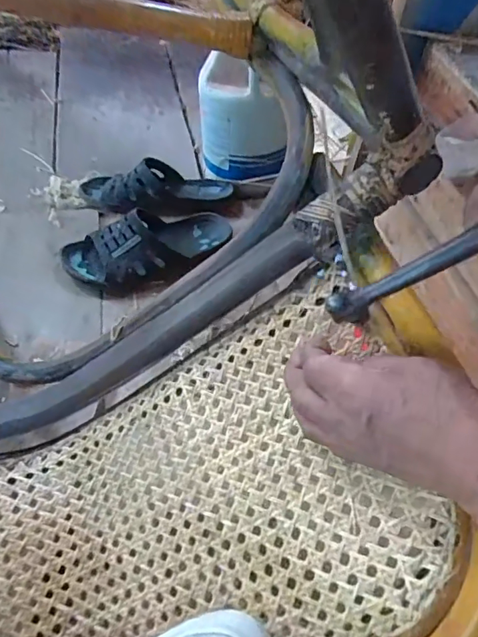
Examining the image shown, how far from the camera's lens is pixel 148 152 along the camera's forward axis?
0.92m

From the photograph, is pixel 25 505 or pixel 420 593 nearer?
pixel 420 593

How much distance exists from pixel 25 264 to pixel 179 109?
0.55 meters

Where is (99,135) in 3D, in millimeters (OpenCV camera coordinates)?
(-269, -352, 949)

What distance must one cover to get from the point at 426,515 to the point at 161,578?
19.5 centimetres

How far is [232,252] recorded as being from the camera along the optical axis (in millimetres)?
397

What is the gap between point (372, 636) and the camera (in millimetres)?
287

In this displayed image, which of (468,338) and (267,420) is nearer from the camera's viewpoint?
(267,420)

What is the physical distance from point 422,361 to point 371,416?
0.04m

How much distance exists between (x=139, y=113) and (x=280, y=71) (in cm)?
65.0

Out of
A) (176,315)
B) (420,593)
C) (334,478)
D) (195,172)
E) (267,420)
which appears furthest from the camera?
(195,172)

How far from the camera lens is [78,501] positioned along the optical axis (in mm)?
403

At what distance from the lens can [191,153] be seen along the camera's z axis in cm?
92.7

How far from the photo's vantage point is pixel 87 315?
649 millimetres

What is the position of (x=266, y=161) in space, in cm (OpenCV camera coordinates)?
(4.4, -24.9, 78.1)

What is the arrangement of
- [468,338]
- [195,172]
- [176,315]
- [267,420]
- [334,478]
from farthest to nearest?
1. [195,172]
2. [468,338]
3. [176,315]
4. [267,420]
5. [334,478]

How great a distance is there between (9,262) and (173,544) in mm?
496

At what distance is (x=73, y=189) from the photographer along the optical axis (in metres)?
0.82

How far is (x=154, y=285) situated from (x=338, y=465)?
43.1 cm

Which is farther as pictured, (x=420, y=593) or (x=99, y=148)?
(x=99, y=148)

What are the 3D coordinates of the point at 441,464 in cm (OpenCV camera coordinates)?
(10.2, 7.4, 24.8)

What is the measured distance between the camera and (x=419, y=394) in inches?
10.11

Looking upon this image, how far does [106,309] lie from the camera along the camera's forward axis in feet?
2.19
